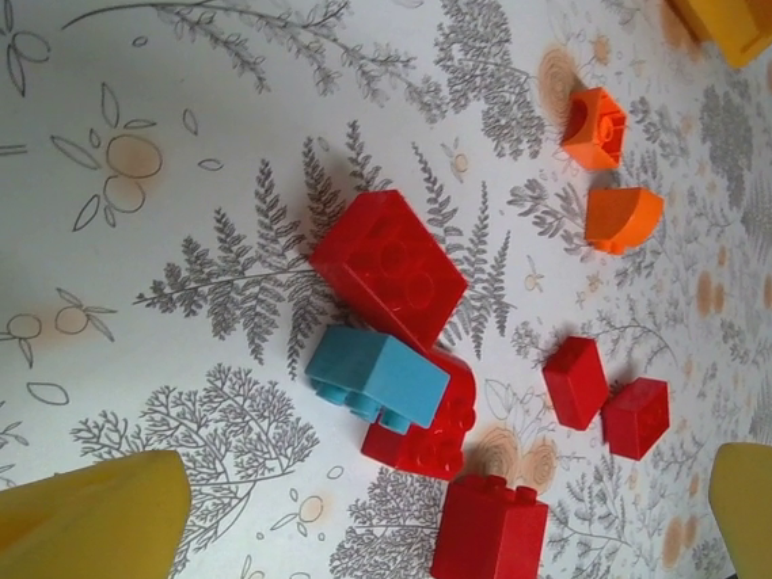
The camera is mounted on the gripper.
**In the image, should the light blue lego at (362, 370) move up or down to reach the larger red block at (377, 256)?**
up

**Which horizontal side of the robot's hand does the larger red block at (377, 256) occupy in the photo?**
left

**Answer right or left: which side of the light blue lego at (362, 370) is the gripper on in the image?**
right

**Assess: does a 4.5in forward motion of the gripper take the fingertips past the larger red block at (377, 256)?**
yes

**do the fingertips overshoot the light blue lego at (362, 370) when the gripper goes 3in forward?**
yes

